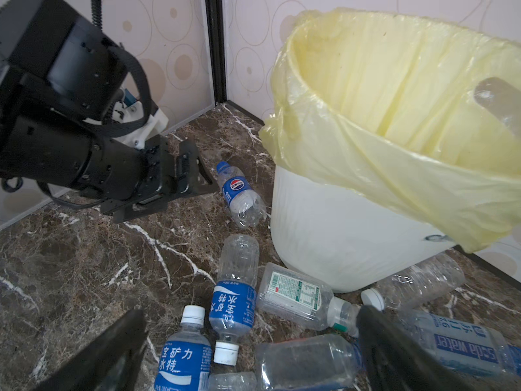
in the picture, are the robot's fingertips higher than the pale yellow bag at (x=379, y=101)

No.

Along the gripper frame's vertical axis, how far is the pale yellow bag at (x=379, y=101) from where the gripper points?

Up 5.4 centimeters.

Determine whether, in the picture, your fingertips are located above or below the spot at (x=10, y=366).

Above.

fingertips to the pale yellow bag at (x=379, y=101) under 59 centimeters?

Yes.

